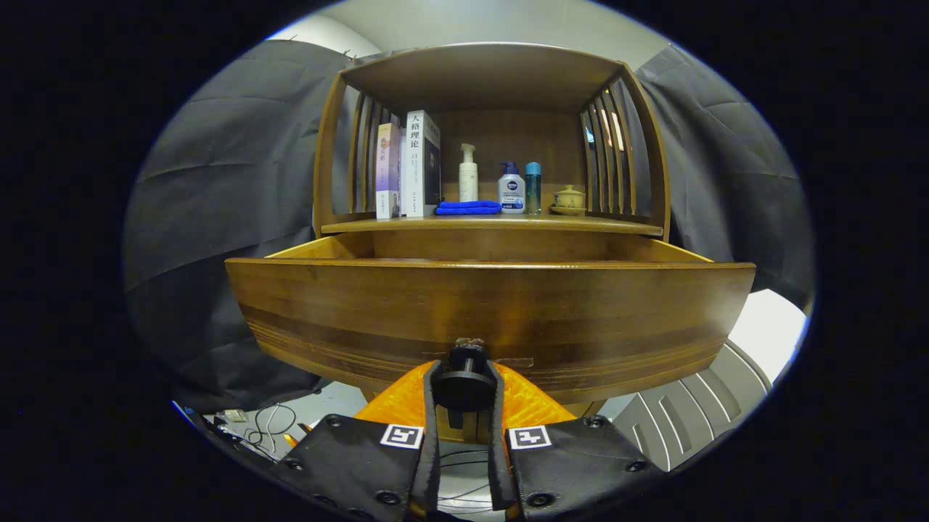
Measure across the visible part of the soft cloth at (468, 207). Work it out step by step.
Physical size ≈ 13.4 cm
Opposite edges: (437, 208), (501, 207)
Size in the image = sqrt((501 - 437)^2 + (208 - 207)^2) = 64 px
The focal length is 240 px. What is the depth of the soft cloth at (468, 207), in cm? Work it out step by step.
Distance = focal length * physical size / size in the image = 240 * 13.4 / 64 = 50.2 cm
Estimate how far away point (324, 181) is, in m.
0.323
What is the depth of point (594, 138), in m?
0.455
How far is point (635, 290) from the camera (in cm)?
13.5
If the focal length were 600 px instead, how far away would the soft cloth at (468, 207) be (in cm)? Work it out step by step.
Distance = focal length * physical size / size in the image = 600 * 13.4 / 64 = 125.6 cm
